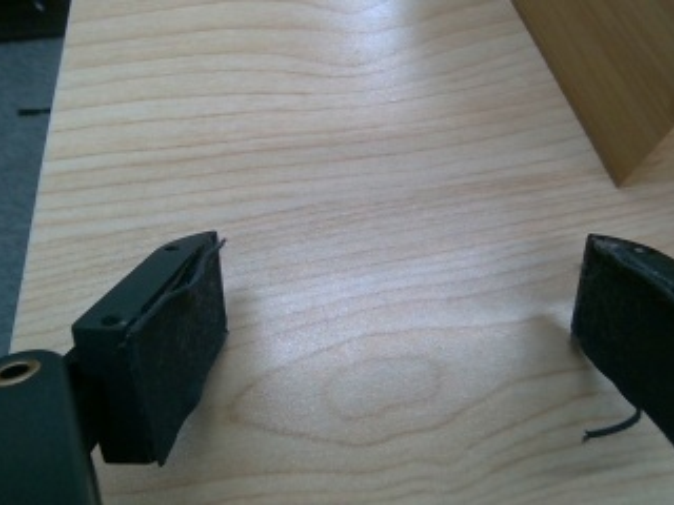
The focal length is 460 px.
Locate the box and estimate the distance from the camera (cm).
(635, 72), 10.3 centimeters
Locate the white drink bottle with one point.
This photo doesn't show any white drink bottle.
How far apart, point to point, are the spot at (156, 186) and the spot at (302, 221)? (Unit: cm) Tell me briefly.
Looks like 4.0 centimeters.
